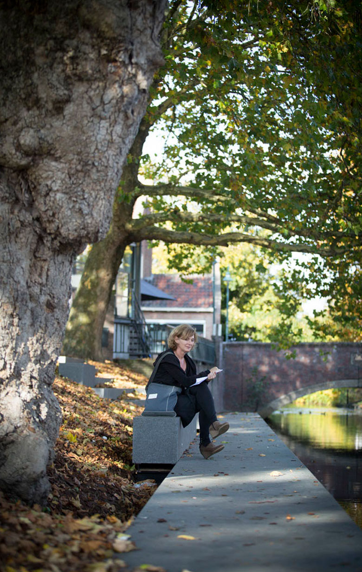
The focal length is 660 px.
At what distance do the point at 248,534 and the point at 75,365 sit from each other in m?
9.36

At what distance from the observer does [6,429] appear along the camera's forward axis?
188 inches

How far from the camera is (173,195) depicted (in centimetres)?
1616

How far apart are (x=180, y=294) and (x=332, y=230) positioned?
30.0 meters

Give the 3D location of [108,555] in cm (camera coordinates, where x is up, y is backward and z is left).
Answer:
(-141, -344, 38)

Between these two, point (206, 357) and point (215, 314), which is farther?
point (215, 314)

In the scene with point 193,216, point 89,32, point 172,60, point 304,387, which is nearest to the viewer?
point 89,32

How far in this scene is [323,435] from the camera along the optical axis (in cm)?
2644

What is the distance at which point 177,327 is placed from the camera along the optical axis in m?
7.37

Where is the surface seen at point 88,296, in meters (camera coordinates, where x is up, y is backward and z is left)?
(-0.27, -17.20, 2.40)

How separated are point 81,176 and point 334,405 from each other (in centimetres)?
4855

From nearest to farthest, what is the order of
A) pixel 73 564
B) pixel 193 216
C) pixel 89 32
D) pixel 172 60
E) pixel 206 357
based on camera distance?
pixel 73 564 → pixel 89 32 → pixel 172 60 → pixel 193 216 → pixel 206 357

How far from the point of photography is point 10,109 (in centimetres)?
468

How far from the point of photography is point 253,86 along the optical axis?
11273 mm

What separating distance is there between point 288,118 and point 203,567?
10.4m

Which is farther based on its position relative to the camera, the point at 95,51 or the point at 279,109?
the point at 279,109

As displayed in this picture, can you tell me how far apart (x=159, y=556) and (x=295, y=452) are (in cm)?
1779

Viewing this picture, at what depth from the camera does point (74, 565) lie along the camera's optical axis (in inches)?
128

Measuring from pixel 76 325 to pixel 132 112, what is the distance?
503 inches

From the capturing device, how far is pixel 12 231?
4918mm

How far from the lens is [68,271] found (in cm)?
543

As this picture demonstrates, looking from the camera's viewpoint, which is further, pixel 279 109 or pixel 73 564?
pixel 279 109

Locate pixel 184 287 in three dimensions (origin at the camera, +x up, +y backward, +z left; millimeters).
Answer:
(-80, -45219, -270)
